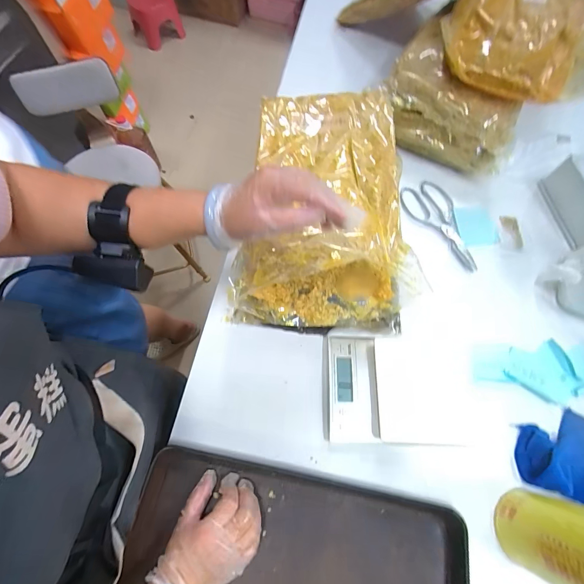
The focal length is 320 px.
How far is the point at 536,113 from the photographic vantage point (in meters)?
0.64

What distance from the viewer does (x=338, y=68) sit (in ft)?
3.01

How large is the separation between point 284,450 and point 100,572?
225 mm

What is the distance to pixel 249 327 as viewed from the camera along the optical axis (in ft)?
1.65

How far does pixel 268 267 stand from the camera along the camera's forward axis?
422 millimetres

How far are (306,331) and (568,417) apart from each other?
1.310 ft

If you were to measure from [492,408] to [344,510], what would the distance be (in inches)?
10.41

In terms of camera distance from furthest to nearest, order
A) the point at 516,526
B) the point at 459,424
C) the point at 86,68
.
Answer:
the point at 86,68
the point at 459,424
the point at 516,526

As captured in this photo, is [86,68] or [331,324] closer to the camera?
[331,324]

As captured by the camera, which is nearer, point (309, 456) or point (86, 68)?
point (309, 456)

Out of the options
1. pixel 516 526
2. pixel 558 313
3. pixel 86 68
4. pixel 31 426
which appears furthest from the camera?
pixel 86 68

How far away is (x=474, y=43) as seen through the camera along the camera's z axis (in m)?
0.55

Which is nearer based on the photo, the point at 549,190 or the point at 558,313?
the point at 558,313

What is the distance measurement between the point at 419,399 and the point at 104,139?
4.413ft

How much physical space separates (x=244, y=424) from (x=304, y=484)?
0.367 feet

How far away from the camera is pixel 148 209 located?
313mm

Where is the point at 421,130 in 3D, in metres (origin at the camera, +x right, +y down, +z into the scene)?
(0.249, -0.310, 0.611)

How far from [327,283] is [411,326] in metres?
0.15

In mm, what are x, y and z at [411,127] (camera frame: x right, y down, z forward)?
(239, -330, 638)

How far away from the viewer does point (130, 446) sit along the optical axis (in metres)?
0.34

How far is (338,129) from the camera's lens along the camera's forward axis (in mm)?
528

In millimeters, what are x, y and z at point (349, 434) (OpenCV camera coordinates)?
(80, 199, 444)

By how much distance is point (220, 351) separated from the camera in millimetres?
490
